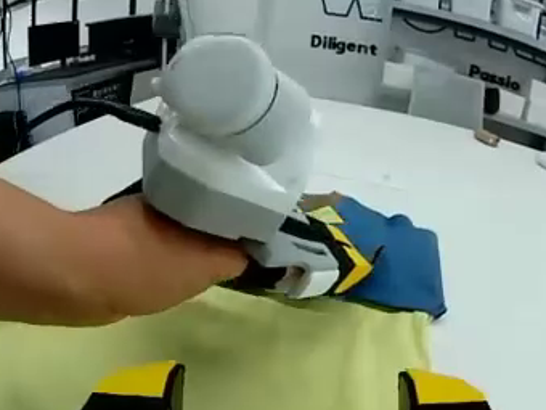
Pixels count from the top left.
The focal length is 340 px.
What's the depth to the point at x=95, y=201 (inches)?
16.0
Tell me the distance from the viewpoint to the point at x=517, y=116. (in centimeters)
174.8
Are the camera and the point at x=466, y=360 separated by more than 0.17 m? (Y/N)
Y
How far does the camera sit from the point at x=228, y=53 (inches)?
5.2
